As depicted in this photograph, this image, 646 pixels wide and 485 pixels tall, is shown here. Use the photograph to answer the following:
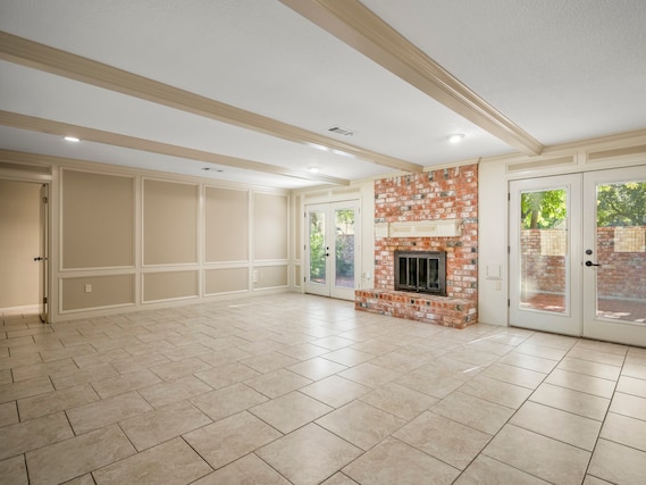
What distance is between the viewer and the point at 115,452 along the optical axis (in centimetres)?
206

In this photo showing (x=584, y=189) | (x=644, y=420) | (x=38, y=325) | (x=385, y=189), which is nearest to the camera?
(x=644, y=420)

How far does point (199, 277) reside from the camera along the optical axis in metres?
6.81

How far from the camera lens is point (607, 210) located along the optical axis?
163 inches

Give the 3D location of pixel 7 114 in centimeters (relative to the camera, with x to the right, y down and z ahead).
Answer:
(-307, -125, 345)

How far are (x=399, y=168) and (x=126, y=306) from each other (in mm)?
5017

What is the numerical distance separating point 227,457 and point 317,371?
1.36 m

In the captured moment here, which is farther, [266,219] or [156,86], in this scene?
[266,219]

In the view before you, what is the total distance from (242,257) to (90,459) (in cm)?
559

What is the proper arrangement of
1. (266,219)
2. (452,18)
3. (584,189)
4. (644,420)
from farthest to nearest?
(266,219) → (584,189) → (644,420) → (452,18)

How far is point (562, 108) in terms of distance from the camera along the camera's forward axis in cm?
325

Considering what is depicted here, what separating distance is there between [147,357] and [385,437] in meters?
2.71

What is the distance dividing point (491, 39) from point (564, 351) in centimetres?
341

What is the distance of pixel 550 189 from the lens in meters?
4.58

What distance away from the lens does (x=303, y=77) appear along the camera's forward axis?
2670mm

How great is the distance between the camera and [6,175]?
15.7 ft

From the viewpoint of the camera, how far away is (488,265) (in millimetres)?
5125

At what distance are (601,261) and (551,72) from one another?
274 centimetres

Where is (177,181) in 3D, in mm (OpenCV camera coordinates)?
(-2660, -1125, 6458)

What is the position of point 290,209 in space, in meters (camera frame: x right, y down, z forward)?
(-0.78, -0.79, 8.37)

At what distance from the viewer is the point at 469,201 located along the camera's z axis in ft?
17.4

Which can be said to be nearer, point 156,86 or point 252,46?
point 252,46
